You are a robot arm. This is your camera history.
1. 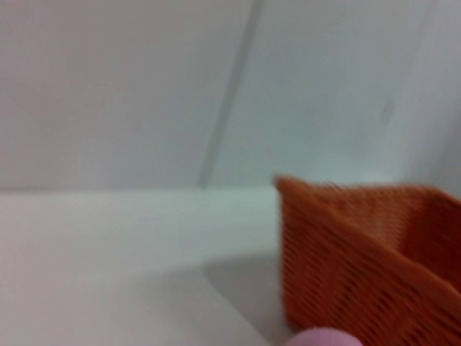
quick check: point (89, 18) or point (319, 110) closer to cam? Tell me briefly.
Point (89, 18), I think.
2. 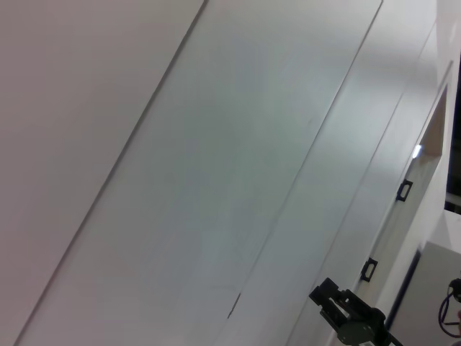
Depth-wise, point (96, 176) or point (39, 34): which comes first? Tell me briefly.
Point (39, 34) is closer to the camera.
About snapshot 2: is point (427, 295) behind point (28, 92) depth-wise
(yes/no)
Yes
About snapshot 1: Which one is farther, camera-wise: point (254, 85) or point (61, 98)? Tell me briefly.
Point (254, 85) is deeper.
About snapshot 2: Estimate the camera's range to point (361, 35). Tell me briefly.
Looks like 58.9 cm.
